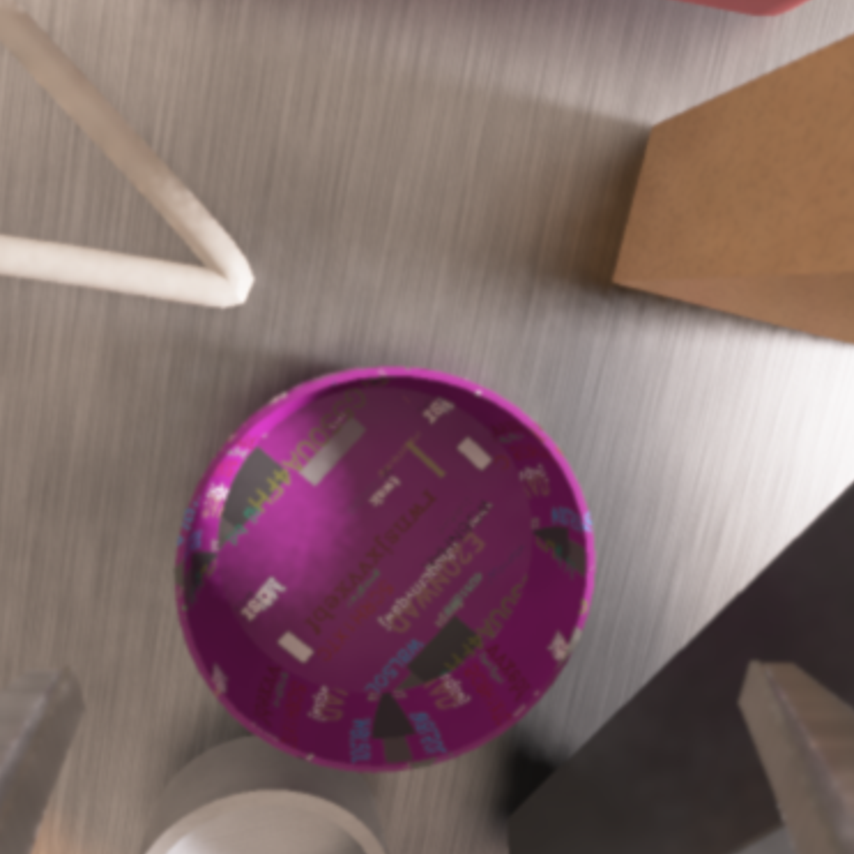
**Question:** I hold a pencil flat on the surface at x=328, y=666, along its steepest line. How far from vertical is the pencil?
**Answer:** approximately 90°

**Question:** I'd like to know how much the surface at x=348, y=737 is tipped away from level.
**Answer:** approximately 83°

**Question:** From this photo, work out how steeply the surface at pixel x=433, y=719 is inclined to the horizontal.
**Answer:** approximately 79°

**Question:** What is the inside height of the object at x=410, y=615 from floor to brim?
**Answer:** approximately 0.023 metres

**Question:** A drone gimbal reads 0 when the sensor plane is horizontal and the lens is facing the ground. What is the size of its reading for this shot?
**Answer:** approximately 12°

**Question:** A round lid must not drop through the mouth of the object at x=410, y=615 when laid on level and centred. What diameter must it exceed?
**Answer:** approximately 0.073 metres

